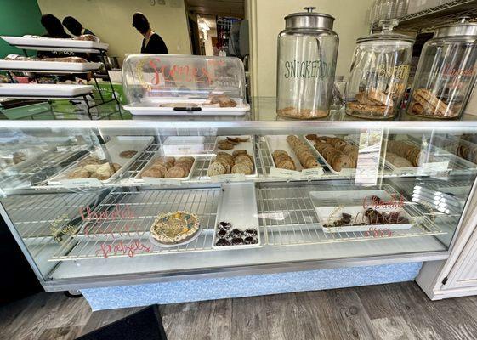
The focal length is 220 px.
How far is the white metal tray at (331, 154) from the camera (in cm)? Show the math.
Endpoints: (308, 141), (357, 147)
Physical size ≈ 26.3 cm
Apparent size = √((357 - 308)² + (147 - 141)²) = 49 px
Depth = focal length · physical size / apparent size = 220 · 26.3 / 49 = 118.1 cm
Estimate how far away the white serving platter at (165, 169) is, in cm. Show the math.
Endpoints: (140, 171), (192, 171)
Physical size ≈ 25.8 cm
Apparent size = 192 - 140 = 52 px
Depth = focal length · physical size / apparent size = 220 · 25.8 / 52 = 109.2 cm
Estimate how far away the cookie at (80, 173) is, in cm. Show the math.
Endpoints: (68, 175), (90, 174)
Physical size ≈ 10.9 cm
Apparent size = √((90 - 68)² + (175 - 174)²) = 22 px
Depth = focal length · physical size / apparent size = 220 · 10.9 / 22 = 109.0 cm
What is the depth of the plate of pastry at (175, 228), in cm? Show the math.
Endpoints: (149, 230), (200, 225)
Physical size ≈ 29.2 cm
Apparent size = √((200 - 149)² + (230 - 225)²) = 51 px
Depth = focal length · physical size / apparent size = 220 · 29.2 / 51 = 126.0 cm
